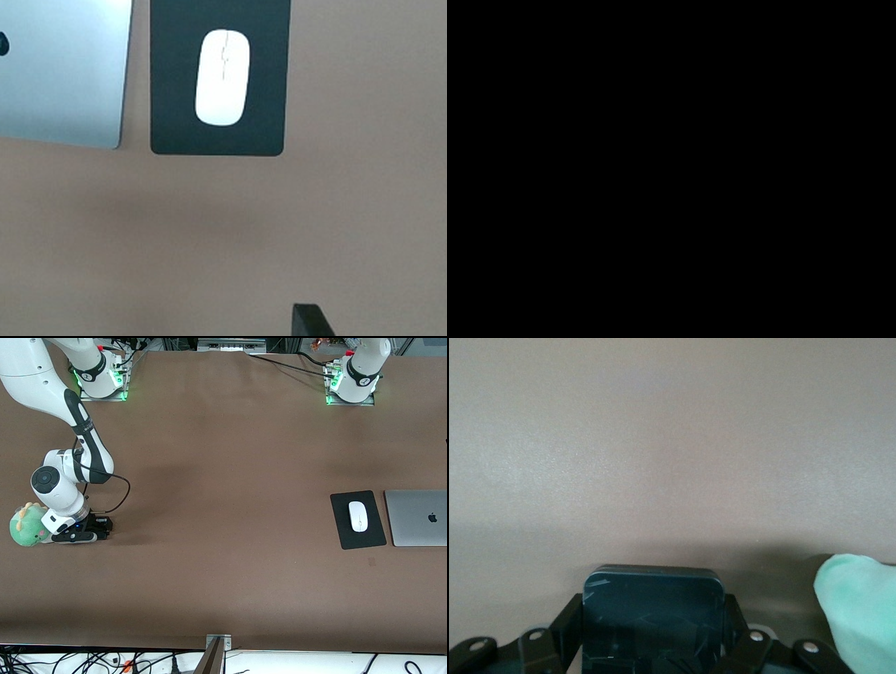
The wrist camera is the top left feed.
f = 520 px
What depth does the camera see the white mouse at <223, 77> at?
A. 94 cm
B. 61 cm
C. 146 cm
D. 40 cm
B
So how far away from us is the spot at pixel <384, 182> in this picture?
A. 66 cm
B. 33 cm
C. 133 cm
A
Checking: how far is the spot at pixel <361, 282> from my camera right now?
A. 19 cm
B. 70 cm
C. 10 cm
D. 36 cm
B
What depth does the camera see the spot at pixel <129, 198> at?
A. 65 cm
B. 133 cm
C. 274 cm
A
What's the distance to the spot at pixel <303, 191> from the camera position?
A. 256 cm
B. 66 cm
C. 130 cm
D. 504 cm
B
